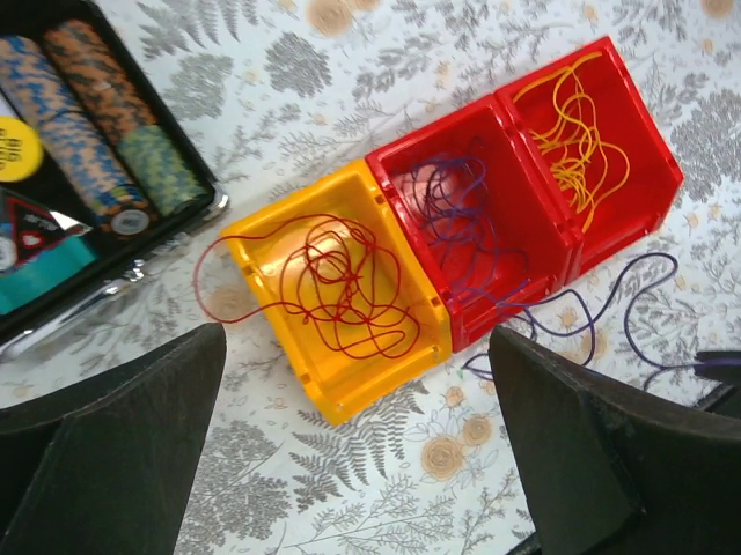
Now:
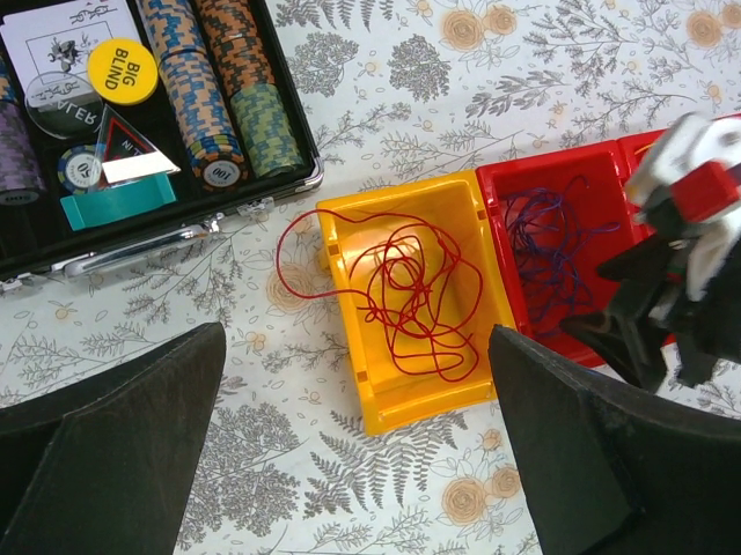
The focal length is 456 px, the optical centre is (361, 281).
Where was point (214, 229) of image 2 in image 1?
[139, 276]
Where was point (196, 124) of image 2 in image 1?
[89, 183]
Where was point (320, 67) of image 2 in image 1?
[200, 91]
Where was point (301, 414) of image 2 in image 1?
[271, 421]
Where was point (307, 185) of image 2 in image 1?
[214, 212]
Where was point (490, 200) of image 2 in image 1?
[384, 183]
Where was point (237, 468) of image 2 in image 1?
[226, 485]
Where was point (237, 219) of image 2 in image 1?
[159, 259]
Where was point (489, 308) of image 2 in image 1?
[411, 283]
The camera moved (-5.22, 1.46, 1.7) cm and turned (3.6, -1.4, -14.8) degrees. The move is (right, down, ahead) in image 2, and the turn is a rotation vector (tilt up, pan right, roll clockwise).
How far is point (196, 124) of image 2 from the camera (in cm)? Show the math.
In image 1: (89, 183)
Lens distortion: small
Without the rotation = (89, 183) rotated by (-3.6, 1.4, 14.8) degrees = (137, 151)
Parallax in x = 137 - 196 = -59 px
Pixels from centre = 137 - 361 = -224 px
Depth = (focal length * move right - pixels from centre * move ahead) / parallax = (456 * (-5.22) - (-224) * 1.7) / (-59) = (-2380.32 - (-380.8)) / (-59) = -1999.52 / (-59) = 33.9 cm
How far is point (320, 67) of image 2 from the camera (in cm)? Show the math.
In image 1: (200, 91)
Lens distortion: small
Without the rotation = (200, 91) rotated by (-3.6, 1.4, 14.8) degrees = (265, 93)
Parallax in x = 265 - 320 = -55 px
Pixels from centre = 265 - 361 = -96 px
Depth = (focal length * move right - pixels from centre * move ahead) / parallax = (456 * (-5.22) - (-96) * 1.7) / (-55) = (-2380.32 - (-163.2)) / (-55) = -2217.12 / (-55) = 40.3 cm
